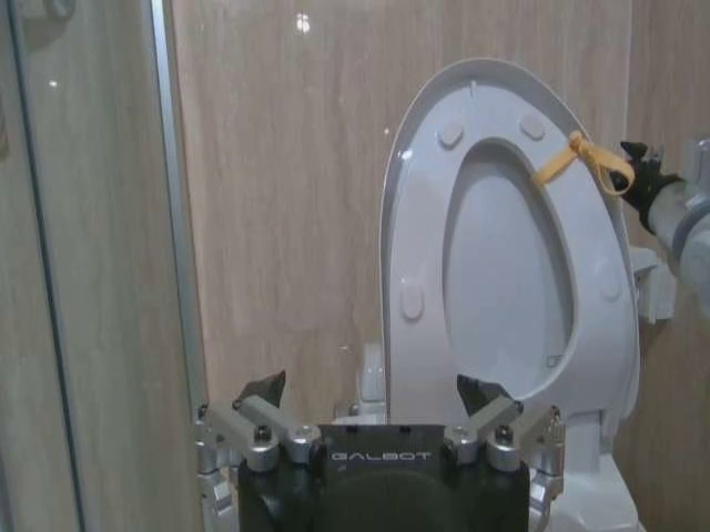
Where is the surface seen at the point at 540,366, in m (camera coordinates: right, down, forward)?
(0.295, 0.117, 0.582)

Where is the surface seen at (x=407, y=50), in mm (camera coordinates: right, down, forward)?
(107, -370, 799)

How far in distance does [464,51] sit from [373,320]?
0.511 m

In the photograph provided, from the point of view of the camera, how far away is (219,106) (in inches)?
31.00

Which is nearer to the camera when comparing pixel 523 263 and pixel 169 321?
pixel 523 263

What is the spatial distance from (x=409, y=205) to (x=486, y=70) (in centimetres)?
20.9

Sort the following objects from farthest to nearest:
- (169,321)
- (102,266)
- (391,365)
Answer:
(169,321)
(102,266)
(391,365)

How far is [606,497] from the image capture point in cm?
54.1

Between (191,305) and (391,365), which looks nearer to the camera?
(391,365)

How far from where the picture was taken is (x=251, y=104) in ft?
2.592

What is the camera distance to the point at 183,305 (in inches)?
31.43

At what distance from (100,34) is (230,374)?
1.928 ft

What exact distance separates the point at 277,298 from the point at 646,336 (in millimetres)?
880

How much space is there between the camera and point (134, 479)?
0.649 meters

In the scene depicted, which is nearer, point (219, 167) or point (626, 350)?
point (626, 350)

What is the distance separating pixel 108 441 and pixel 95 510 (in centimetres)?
7.6

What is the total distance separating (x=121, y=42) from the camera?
0.711 metres

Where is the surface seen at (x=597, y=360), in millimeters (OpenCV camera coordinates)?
(344, 98, 514)

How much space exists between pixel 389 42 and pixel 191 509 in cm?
93.5

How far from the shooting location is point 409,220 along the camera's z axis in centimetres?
51.9

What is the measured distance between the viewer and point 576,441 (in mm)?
544

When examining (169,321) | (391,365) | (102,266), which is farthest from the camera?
(169,321)

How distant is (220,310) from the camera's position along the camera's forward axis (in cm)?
83.8
